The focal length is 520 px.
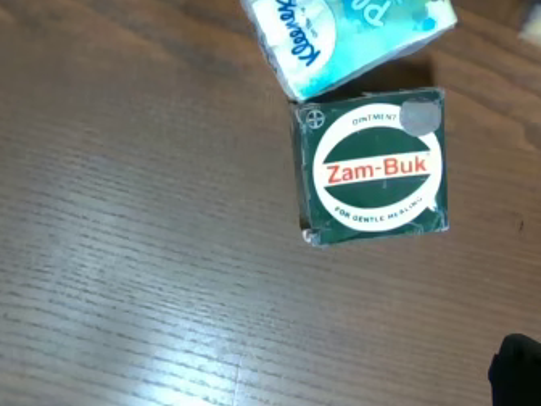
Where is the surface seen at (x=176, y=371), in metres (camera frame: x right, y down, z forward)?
(-0.048, 0.085, 0.267)

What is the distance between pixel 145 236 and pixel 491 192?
0.169 m

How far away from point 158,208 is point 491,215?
162mm

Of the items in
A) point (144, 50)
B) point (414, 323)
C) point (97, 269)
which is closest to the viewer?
point (144, 50)

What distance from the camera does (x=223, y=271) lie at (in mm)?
257

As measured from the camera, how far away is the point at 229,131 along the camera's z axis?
241 millimetres

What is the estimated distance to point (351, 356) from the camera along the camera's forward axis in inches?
10.81

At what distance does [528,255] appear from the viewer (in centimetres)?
27.1

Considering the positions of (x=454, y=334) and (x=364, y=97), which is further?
(x=454, y=334)

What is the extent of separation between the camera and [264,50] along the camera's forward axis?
216 mm

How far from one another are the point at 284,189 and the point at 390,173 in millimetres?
50

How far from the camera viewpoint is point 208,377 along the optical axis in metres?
0.270

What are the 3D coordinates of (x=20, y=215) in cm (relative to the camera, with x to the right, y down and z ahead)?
(-11.8, 0.6, 24.0)

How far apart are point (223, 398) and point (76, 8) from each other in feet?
0.665

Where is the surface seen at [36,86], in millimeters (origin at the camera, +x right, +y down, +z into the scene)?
(-106, -53, 227)

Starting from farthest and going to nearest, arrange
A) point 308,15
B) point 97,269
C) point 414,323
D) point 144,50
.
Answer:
point 414,323, point 97,269, point 144,50, point 308,15

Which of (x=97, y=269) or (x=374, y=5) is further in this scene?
(x=97, y=269)

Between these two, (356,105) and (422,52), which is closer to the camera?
(356,105)

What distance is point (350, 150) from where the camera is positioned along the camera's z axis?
0.737ft

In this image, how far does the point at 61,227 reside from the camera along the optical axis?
24.3cm

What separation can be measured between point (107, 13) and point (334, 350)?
0.643 ft

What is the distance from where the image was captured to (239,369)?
0.886 ft
